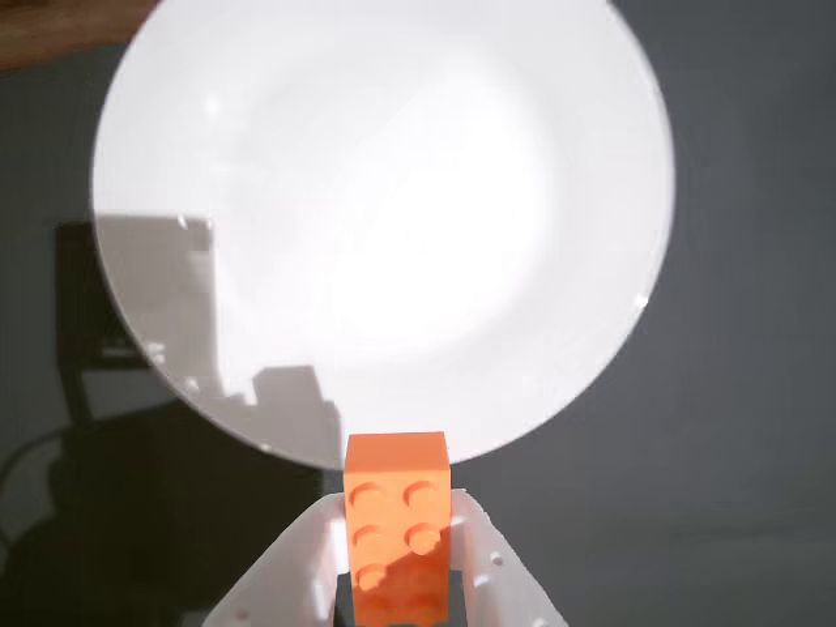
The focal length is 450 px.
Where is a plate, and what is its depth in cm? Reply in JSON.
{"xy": [392, 196], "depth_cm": 15.4}
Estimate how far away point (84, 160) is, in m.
0.164
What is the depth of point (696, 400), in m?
0.153
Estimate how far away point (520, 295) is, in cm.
15.0
